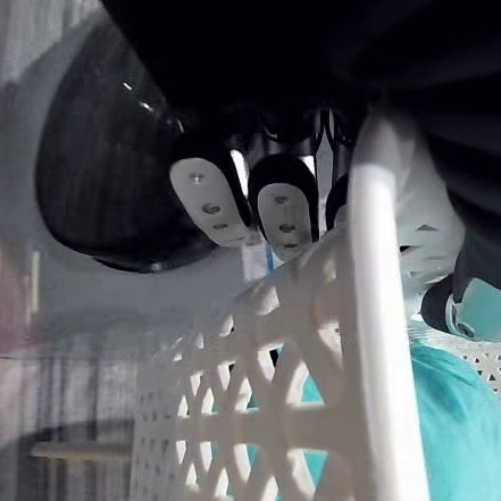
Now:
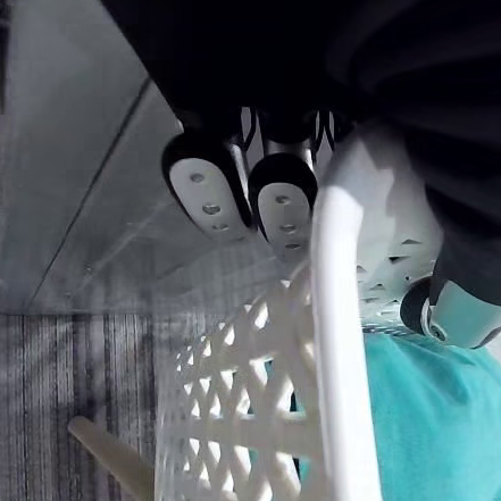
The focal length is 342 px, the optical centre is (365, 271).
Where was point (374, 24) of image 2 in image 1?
on the gripper
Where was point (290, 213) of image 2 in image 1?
on the gripper
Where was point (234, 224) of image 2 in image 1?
on the gripper
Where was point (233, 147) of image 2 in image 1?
on the gripper
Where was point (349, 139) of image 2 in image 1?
on the gripper
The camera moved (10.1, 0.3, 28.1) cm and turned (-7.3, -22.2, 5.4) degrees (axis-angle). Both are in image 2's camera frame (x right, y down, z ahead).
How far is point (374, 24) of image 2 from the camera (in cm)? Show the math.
Match in image 1: it moves with the camera, so can't triangulate
Depth ≈ 5.1 cm
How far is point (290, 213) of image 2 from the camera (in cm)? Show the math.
Match in image 1: it moves with the camera, so can't triangulate
Depth ≈ 10.0 cm
